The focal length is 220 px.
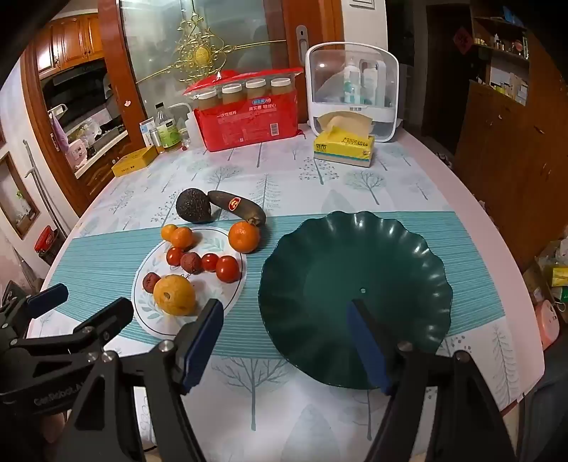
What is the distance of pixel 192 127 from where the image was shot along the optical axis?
597mm

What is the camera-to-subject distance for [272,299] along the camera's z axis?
0.797ft

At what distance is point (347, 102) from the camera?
0.477 metres

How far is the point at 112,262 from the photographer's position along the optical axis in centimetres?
33.5

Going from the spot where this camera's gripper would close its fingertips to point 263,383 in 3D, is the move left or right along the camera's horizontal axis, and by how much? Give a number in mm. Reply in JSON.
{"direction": "left", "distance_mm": 24}

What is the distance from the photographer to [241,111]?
499 mm

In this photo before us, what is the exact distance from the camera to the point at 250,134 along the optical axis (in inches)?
22.15

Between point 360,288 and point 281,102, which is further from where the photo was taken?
point 281,102

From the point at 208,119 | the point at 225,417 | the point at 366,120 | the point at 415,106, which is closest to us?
the point at 225,417

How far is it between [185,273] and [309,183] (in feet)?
0.934

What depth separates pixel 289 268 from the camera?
276mm

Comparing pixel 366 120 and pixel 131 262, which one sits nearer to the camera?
pixel 131 262

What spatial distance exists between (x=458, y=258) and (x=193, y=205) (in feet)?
1.470

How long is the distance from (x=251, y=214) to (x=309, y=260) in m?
0.109

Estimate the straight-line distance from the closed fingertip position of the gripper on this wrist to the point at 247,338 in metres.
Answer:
0.134

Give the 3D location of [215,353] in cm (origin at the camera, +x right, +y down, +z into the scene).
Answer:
(-8.1, 12.7, 22.2)

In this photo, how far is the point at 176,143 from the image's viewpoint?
658 mm

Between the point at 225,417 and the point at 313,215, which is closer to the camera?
the point at 225,417

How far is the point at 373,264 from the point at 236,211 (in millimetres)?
227

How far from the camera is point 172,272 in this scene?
1.007ft

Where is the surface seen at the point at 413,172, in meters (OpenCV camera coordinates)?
(0.302, -0.168, 0.428)

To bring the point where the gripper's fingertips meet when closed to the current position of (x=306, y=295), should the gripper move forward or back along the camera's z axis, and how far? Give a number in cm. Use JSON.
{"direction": "forward", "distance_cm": 13.0}

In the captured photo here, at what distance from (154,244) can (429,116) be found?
342.4 centimetres

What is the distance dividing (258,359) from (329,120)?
0.483m

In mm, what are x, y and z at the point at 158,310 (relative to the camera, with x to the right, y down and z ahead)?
(-181, 94, 264)

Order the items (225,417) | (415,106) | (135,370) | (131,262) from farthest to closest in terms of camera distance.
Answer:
(415,106), (131,262), (225,417), (135,370)

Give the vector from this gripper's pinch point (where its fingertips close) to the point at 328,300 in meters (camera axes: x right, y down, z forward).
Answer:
(0.051, 0.030, 0.121)
